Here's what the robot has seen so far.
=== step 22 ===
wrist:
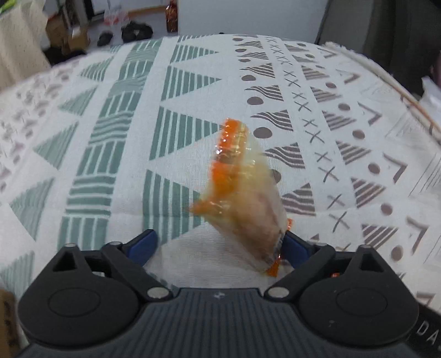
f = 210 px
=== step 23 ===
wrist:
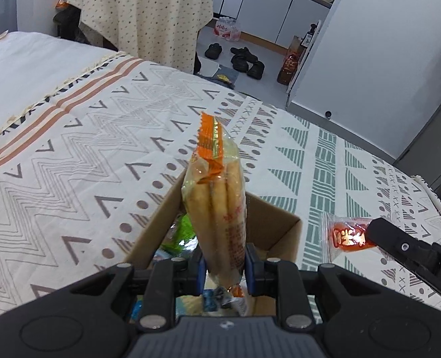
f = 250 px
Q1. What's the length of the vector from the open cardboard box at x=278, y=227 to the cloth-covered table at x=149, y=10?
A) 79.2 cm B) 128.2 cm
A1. A)

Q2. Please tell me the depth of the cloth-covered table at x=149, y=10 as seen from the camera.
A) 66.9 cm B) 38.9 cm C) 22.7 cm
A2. A)

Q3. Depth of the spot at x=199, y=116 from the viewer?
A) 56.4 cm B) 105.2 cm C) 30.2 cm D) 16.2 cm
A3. A)

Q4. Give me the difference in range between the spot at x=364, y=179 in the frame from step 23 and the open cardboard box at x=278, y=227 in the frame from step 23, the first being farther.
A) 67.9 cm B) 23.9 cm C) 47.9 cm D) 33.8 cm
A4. B)

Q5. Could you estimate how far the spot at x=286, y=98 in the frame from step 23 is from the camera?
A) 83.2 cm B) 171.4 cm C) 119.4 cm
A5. B)

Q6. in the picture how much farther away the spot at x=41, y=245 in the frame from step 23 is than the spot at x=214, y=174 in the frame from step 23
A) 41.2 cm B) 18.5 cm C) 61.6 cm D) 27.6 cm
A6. B)

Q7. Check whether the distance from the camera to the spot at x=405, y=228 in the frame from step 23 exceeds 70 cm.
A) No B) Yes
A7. A)

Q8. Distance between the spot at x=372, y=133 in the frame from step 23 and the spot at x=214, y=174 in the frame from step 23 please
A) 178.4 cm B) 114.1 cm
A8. A)

